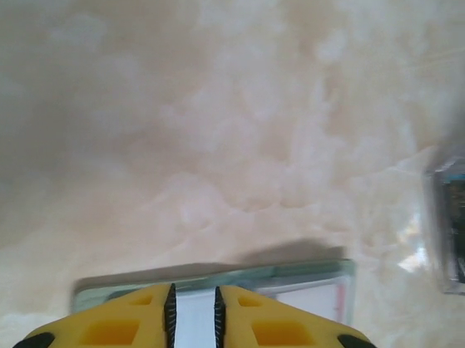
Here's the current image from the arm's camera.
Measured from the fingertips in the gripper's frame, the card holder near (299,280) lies 0.05 m right, 0.05 m down and 0.06 m forward.
